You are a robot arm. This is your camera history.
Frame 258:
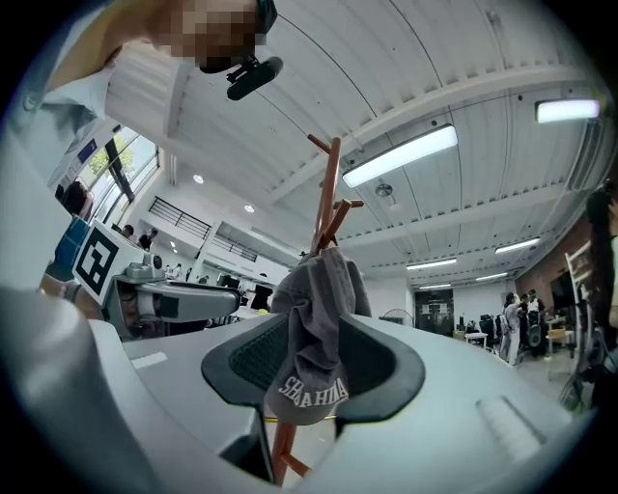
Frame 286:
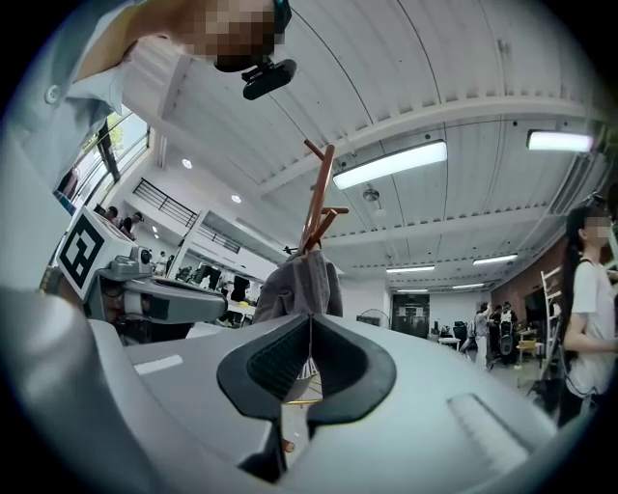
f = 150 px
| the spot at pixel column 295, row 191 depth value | 238 cm |
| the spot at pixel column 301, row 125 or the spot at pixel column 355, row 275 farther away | the spot at pixel column 355, row 275 |
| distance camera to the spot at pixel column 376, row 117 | 112 cm |
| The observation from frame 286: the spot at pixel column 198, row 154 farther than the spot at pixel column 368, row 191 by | 28 cm |
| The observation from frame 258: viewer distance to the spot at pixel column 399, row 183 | 178 cm |
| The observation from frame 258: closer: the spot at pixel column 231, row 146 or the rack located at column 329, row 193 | the rack located at column 329, row 193 |
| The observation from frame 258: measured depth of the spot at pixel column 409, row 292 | 501 cm |
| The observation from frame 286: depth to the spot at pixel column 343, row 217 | 274 cm |
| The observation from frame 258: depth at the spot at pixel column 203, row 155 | 184 cm |
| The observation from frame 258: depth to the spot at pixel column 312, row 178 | 204 cm |
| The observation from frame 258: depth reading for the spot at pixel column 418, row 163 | 143 cm |
